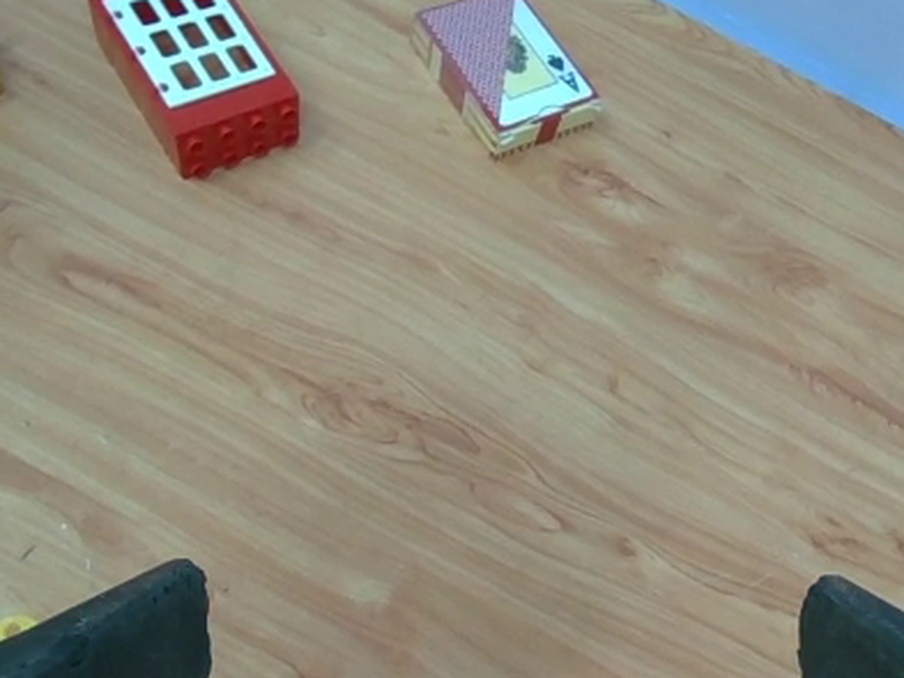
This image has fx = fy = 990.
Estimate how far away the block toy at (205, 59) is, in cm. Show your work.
Actual size ≈ 6.8 cm
Opposite edges: (137, 102), (254, 29)
Apparent size = √((254 - 137)² + (102 - 29)²) = 138 px
Distance = focal length · actual size / apparent size = 990 · 6.8 / 138 = 48.8 cm
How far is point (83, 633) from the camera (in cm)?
11.2
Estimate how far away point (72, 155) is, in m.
0.472
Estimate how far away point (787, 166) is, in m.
0.565
